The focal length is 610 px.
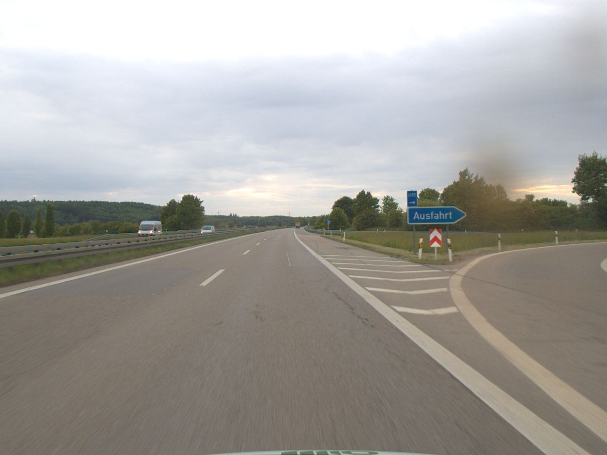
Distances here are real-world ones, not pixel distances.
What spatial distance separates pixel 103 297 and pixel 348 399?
863cm

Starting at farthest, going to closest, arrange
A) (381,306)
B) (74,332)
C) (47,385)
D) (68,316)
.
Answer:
(381,306), (68,316), (74,332), (47,385)

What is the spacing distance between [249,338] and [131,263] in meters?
17.2

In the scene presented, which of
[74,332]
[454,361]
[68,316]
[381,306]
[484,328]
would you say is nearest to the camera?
[454,361]

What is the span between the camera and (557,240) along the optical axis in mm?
49169

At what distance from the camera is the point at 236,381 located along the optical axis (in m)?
6.02

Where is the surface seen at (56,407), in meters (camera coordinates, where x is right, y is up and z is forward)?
(-2.07, -1.44, 5.13)

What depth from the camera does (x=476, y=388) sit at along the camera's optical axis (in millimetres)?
5858

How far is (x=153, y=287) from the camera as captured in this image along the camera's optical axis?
14879mm

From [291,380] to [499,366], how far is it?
2.39 metres

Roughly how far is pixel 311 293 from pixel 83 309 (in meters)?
5.03

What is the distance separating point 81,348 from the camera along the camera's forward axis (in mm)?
7475

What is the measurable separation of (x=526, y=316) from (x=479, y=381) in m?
4.87

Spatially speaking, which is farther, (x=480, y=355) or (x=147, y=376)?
(x=480, y=355)

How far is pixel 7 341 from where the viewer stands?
801cm

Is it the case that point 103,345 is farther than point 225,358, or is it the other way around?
point 103,345

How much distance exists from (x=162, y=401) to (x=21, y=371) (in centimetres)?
204

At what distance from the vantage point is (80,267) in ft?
71.5

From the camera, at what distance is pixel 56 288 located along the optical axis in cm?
1467

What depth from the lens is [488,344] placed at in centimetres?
807

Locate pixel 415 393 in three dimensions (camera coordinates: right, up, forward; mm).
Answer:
(1022, -1448, 5632)

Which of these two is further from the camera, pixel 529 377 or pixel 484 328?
pixel 484 328

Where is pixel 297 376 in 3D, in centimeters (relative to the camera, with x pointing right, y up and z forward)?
(-6, -145, 625)
